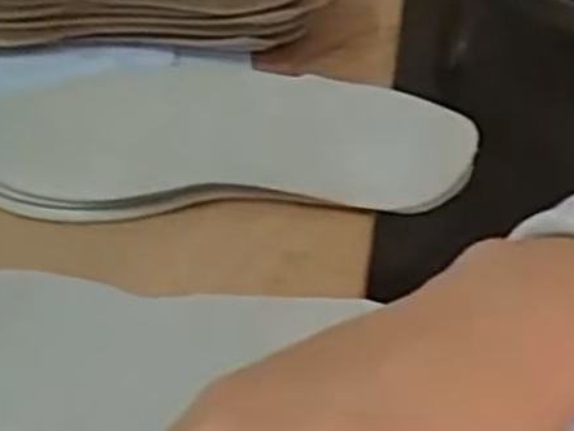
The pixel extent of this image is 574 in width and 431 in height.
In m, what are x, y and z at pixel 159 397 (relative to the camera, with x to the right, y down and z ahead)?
(-0.047, 0.067, 0.344)

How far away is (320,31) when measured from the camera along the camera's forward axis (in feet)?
1.683

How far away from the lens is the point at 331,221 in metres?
0.419

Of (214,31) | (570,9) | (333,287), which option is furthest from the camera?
(570,9)

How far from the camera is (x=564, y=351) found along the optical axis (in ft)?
0.763

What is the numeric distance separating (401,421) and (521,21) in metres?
1.302

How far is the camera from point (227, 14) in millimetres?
493

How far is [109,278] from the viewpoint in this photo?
41.9 cm

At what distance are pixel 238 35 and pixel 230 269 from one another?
0.148 m

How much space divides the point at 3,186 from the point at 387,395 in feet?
0.929

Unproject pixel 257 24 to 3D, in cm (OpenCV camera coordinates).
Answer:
(-1.5, -10.1, 49.6)

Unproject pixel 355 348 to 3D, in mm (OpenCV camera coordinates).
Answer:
(17, 33, 233)

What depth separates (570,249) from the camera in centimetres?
25.6

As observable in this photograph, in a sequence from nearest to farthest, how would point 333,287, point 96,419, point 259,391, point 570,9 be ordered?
point 259,391
point 96,419
point 333,287
point 570,9

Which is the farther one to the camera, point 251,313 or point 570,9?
point 570,9

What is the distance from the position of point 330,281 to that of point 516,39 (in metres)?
1.117

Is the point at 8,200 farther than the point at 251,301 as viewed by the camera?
Yes

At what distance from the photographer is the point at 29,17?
51.6 centimetres

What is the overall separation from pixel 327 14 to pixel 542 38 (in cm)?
99.1

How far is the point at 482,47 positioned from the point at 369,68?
100.2 cm

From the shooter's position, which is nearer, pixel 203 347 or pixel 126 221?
pixel 203 347

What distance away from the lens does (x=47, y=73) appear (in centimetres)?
50.8

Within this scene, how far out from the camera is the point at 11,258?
16.75 inches
